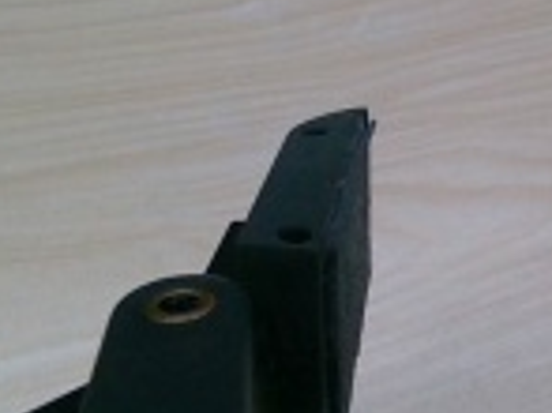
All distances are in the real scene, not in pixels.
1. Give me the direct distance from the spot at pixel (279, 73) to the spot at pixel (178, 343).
22.2 centimetres
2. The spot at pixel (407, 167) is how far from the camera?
26.0 centimetres
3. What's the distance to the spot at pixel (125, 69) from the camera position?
28.5 centimetres
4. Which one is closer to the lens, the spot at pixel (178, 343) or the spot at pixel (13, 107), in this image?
the spot at pixel (178, 343)
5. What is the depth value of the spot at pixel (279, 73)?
28.6 centimetres
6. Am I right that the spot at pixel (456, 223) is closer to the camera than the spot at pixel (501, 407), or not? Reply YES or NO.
NO
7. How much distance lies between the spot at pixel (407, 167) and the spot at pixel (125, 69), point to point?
9.9 centimetres
